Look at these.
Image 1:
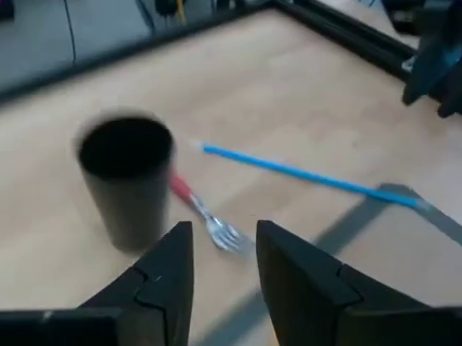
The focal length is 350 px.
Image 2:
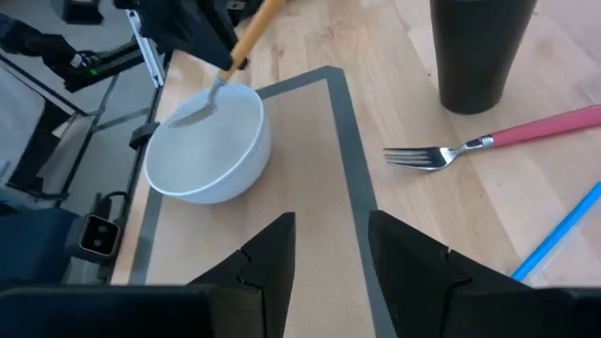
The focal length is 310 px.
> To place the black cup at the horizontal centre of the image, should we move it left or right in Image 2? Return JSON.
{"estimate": "left"}
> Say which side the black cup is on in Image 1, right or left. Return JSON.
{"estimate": "left"}
